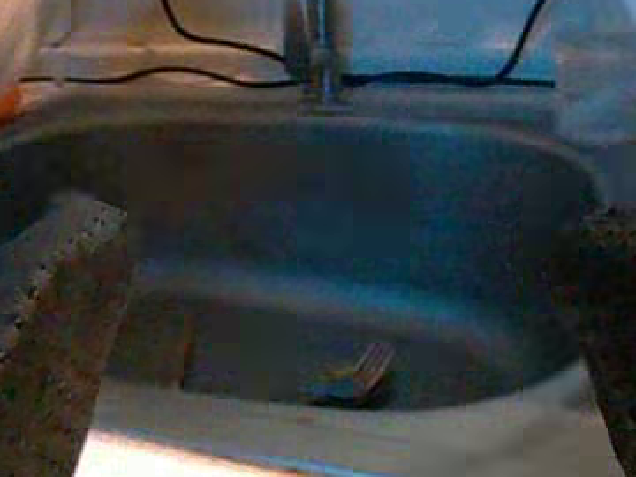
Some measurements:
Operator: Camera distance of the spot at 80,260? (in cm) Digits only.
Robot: 8.1
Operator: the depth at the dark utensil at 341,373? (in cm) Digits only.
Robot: 55.3
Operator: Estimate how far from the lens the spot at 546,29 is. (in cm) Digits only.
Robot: 57.5
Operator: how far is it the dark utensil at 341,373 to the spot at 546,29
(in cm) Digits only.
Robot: 32.3
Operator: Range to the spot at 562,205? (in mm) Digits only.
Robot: 470
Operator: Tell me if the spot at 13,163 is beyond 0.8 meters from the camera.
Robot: no
